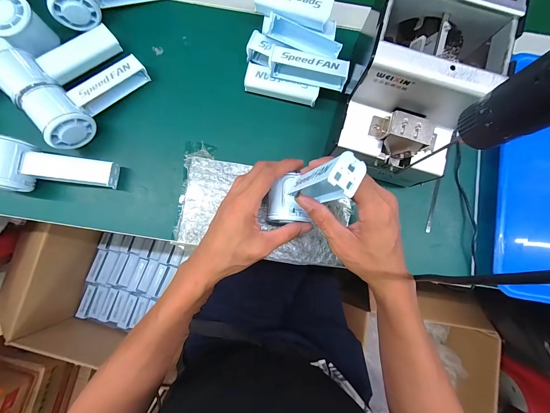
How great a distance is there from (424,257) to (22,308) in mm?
888

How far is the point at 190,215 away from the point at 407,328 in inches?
11.40

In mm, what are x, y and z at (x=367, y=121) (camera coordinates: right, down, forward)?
(104, -95, 291)

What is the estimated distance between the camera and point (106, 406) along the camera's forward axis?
276mm

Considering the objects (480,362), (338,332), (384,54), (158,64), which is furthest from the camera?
(480,362)

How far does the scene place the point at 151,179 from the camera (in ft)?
1.182

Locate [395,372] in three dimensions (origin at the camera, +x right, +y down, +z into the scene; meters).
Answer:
(0.139, 0.192, 0.302)

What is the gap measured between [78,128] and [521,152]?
0.811m

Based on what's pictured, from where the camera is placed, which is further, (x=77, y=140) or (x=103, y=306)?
(x=103, y=306)

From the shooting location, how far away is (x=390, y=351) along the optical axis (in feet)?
0.992

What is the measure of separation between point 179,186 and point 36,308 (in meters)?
0.653

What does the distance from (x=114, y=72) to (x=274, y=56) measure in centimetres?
21.2

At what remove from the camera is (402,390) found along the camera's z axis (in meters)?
0.300

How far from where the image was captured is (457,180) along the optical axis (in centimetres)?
36.7

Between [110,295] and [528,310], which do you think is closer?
[528,310]

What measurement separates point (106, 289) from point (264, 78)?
84.8 centimetres

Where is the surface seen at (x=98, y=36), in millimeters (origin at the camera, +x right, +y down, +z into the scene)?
(-235, -226, 346)

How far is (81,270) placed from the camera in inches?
32.09

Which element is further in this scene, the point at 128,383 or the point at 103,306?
the point at 103,306

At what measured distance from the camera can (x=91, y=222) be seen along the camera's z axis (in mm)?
381

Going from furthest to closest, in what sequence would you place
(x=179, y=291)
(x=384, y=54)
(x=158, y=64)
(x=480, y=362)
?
(x=480, y=362) > (x=158, y=64) > (x=179, y=291) > (x=384, y=54)

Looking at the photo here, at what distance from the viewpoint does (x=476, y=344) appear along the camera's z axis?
2.537 feet

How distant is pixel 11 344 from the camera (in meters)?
0.638
